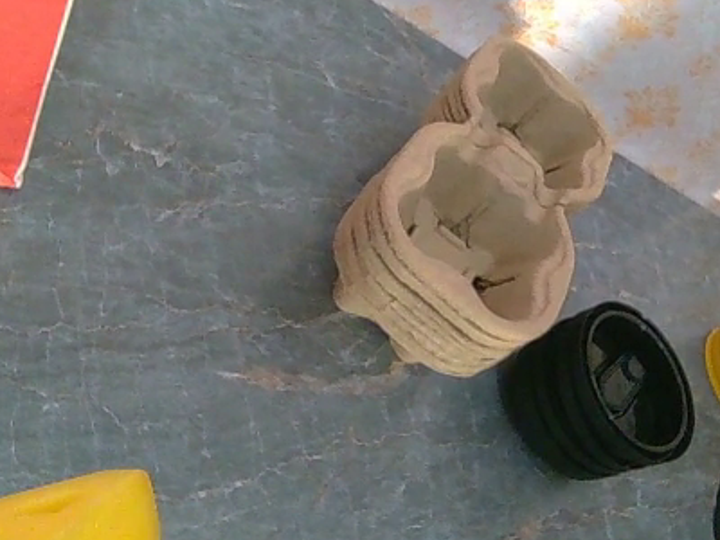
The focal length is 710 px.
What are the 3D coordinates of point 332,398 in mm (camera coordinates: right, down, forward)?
(-13, 63, 354)

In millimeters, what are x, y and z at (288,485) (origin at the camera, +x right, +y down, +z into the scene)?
(-31, 96, 324)

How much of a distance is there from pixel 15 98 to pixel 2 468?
0.136m

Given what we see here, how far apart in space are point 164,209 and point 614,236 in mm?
350

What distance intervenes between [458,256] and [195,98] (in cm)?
16.8

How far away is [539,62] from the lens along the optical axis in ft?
1.423

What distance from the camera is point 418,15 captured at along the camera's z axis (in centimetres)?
54.7

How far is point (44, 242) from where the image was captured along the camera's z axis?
1.043 ft

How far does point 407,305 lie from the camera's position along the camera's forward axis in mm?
319

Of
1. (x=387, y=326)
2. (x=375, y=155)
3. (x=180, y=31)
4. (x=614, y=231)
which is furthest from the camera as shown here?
(x=614, y=231)

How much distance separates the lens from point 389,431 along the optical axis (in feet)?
1.189

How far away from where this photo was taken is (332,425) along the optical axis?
348 mm

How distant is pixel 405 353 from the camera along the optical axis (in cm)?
38.6

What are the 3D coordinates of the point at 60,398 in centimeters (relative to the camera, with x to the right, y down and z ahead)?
(-11.8, 5.1, 29.4)

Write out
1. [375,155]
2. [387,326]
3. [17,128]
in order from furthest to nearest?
[375,155]
[387,326]
[17,128]

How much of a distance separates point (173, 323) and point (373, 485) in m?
0.121

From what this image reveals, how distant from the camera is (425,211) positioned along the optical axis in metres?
0.379

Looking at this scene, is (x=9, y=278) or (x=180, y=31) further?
(x=180, y=31)

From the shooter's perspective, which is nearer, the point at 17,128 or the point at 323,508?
the point at 17,128

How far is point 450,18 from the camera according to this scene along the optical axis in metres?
0.550

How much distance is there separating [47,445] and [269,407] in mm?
93

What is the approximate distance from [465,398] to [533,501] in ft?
0.221

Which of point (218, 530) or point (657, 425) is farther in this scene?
point (657, 425)
